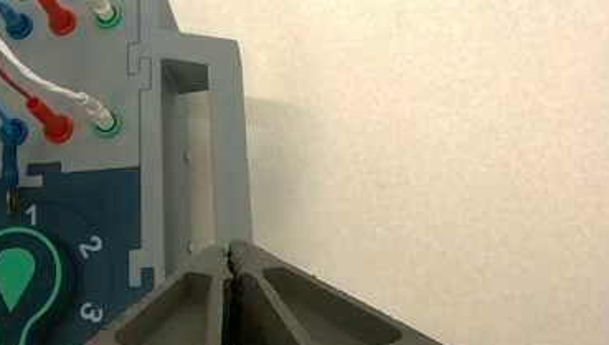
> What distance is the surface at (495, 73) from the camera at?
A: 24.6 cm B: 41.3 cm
B: 41.3 cm
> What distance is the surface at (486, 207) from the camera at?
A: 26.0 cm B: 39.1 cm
B: 39.1 cm
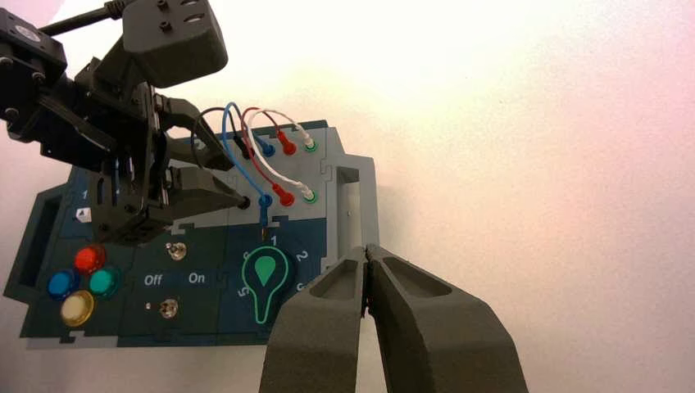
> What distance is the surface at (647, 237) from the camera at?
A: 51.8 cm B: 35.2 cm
B: 35.2 cm
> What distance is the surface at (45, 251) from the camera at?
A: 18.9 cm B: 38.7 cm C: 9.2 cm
B: 38.7 cm
